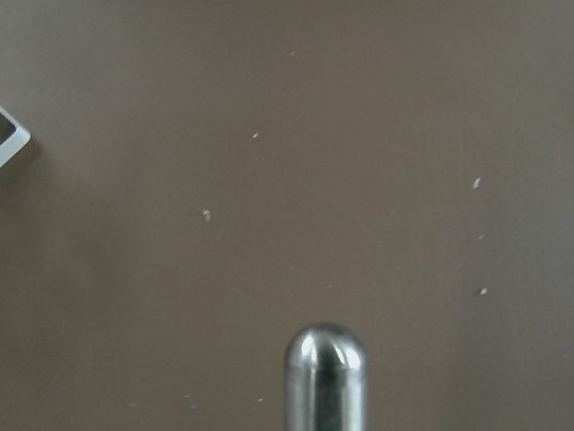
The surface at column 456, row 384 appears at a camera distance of 29 centimeters.
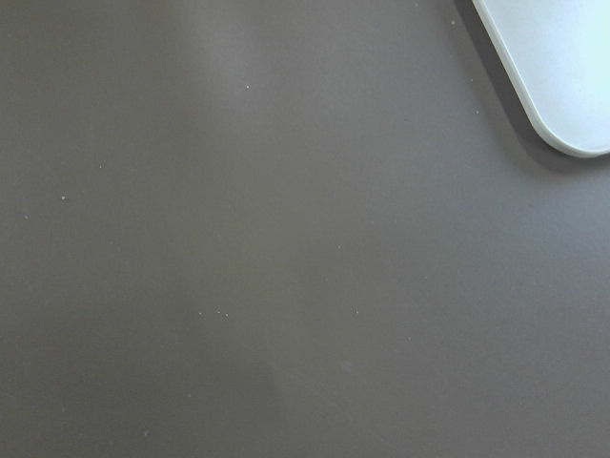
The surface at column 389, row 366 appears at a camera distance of 24 centimeters.
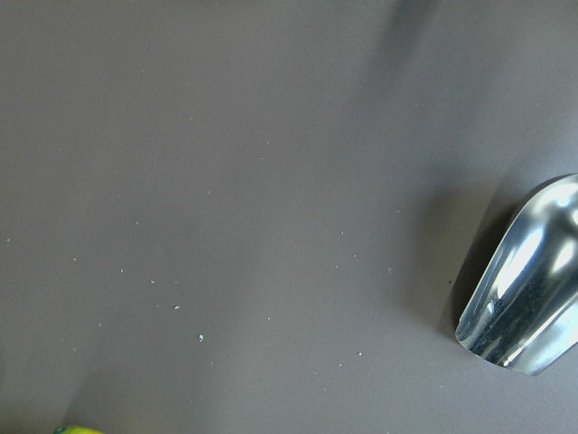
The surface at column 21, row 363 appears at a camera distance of 29 centimeters.
